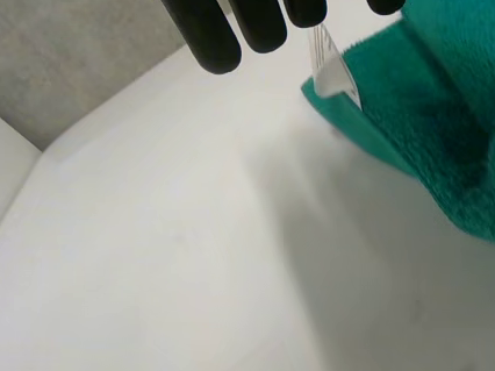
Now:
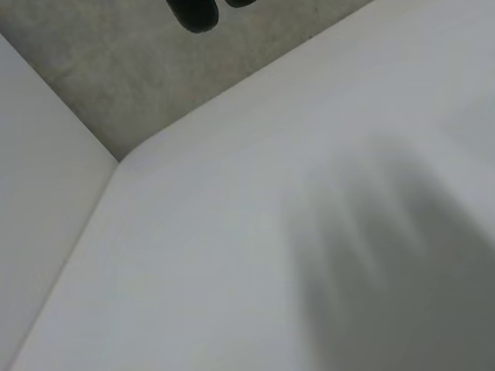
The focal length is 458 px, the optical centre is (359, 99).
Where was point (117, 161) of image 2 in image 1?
[40, 150]
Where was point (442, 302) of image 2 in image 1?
[362, 243]
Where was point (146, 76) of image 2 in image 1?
[64, 55]
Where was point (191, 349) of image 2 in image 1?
[98, 331]
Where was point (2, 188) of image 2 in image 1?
out of view
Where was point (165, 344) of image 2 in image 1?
[72, 331]
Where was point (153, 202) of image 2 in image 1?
[74, 186]
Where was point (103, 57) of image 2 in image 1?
[11, 38]
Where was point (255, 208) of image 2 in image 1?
[176, 176]
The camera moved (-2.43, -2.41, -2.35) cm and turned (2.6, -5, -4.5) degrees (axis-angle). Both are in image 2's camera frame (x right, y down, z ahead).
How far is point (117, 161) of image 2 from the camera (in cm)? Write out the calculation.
Same point in image 1: (40, 150)
Lens distortion: small
With the camera's turn undone = (40, 150) rotated by (-2.6, 5, 4.5) degrees = (91, 145)
Shift in x = 91 - 117 = -26 px
Pixels from centre = 91 - 359 = -268 px
Depth = (focal length · move right - pixels from centre · move ahead) / shift = (458 · (-2.43) - (-268) · (-2.35)) / (-26) = (-1112.94 - 629.8) / (-26) = -1742.74 / (-26) = 67.0 cm
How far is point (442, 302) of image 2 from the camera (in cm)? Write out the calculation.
Same point in image 1: (362, 243)
Lens distortion: small
With the camera's turn undone = (362, 243) rotated by (-2.6, 5, 4.5) degrees = (390, 268)
Shift in x = 390 - 442 = -52 px
Pixels from centre = 390 - 359 = 31 px
Depth = (focal length · move right - pixels from centre · move ahead) / shift = (458 · (-2.43) - 31 · (-2.35)) / (-52) = (-1112.94 - (-72.85)) / (-52) = -1040.09 / (-52) = 20.0 cm
